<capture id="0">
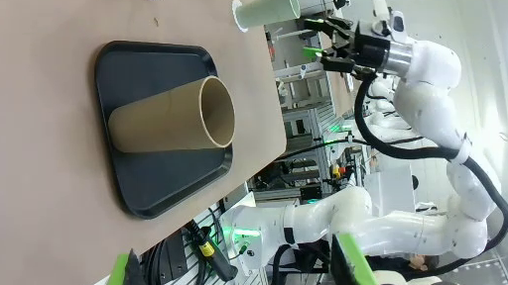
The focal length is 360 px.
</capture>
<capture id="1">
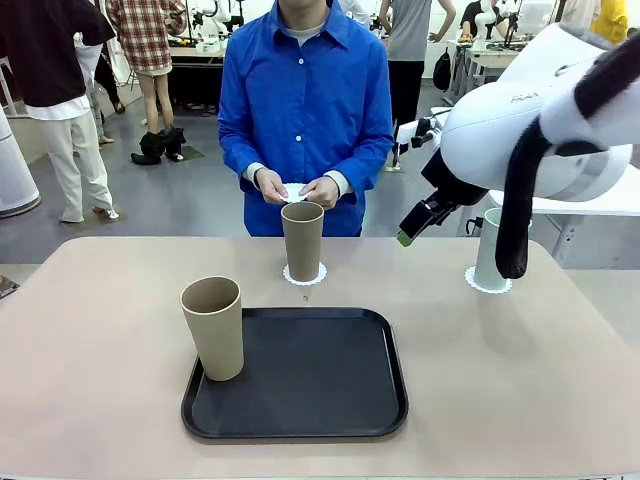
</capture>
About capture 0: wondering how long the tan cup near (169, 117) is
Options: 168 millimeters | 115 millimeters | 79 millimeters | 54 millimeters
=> 168 millimeters
